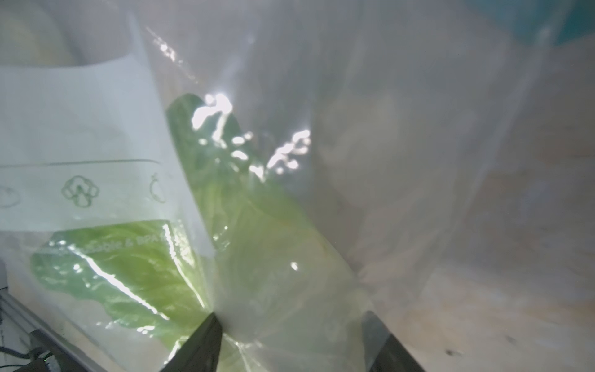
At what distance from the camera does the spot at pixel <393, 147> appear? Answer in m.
0.120 m

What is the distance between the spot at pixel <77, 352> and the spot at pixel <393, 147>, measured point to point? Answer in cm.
52.2 cm

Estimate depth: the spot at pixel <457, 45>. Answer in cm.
10.3 cm

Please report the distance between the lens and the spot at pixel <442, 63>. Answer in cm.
10.7 cm

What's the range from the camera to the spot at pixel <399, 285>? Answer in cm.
12.9 cm

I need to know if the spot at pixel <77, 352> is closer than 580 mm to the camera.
yes

